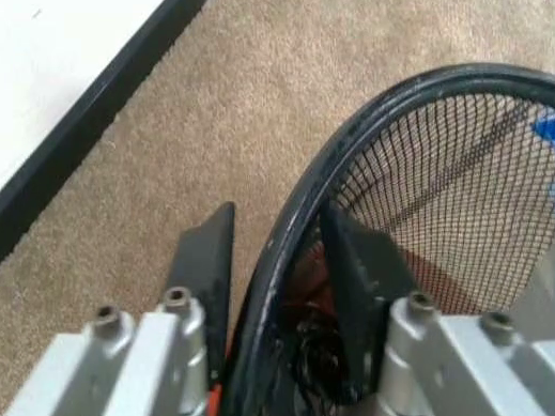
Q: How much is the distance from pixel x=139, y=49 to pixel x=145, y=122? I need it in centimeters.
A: 5.7
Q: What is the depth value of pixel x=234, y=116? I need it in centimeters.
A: 41.7
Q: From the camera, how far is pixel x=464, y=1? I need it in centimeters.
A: 57.9
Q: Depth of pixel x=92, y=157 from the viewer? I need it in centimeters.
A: 35.3
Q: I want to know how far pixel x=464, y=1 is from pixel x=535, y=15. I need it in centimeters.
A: 13.0
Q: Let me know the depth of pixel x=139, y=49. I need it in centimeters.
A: 36.2
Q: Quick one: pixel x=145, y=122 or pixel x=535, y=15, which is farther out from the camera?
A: pixel x=535, y=15
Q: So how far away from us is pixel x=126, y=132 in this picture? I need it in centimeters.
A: 37.1
